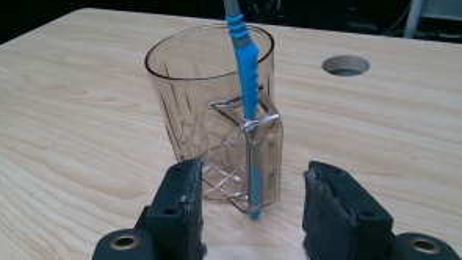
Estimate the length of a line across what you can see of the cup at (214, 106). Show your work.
Actual span ≈ 12.1 cm
Edge pixels: (207, 25), (224, 201)
Span in the image = √((224 − 207)² + (201 − 25)²) = 177 px
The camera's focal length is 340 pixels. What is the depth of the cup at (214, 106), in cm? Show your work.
Depth = focal length × actual span / span in the image = 340 × 12.1 / 177 = 23.2 cm
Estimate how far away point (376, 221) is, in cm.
7.3
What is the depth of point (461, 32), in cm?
163.6
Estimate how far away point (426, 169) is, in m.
0.244
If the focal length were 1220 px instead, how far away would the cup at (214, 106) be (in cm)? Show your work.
Depth = focal length × actual span / span in the image = 1220 × 12.1 / 177 = 83.4 cm
